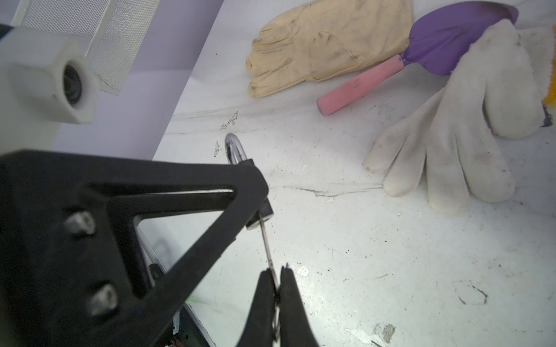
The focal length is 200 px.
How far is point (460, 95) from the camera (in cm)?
18.9
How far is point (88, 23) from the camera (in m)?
0.308
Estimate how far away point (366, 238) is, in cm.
22.9
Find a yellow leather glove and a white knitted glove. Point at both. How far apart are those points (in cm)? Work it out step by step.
Yellow leather glove: pixel (327, 39), depth ≈ 28.7 cm
White knitted glove: pixel (444, 134), depth ≈ 19.5 cm
Offset in the image plane ≈ 17.3 cm
Depth offset = 28.7 - 19.5 = 9.2 cm
Distance = sqrt(offset in the image plane^2 + depth offset^2) = sqrt(17.3^2 + 9.2^2) = 19.6 cm
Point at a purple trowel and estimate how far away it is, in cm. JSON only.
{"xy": [443, 34], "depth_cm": 20.4}
